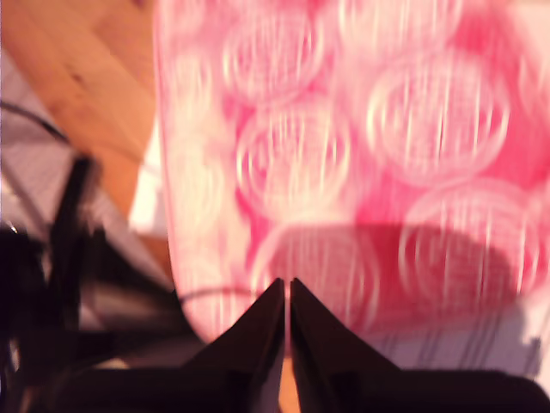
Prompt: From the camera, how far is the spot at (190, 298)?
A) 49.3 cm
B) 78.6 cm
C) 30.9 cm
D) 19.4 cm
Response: D

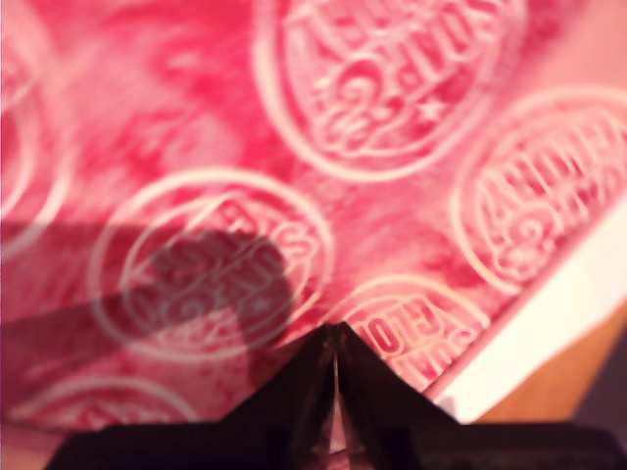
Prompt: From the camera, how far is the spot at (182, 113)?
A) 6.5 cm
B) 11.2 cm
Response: B

